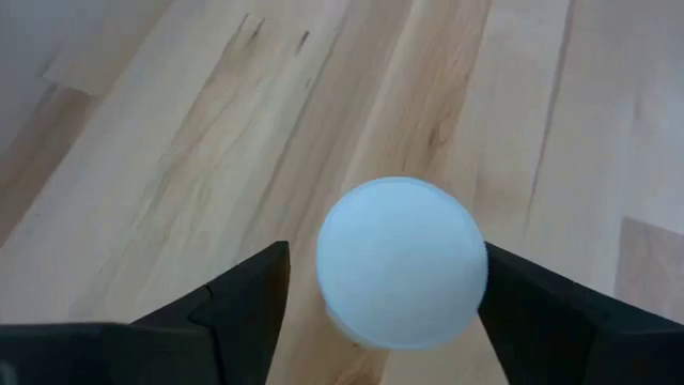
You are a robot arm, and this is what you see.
The depth of point 177,94 is 18 cm.
In this photo, of point 435,309 and point 66,271, the one closer to the camera is point 435,309.
The segment joining point 322,187 and the white cap at 401,262 has a length of 8 cm.
When point 112,95 and the white cap at 401,262 are compared by camera distance, the farther is point 112,95.
The picture puts point 649,25 at a depth of 20 cm.
Of point 367,186 and point 322,187, the more remote from the camera is point 322,187.
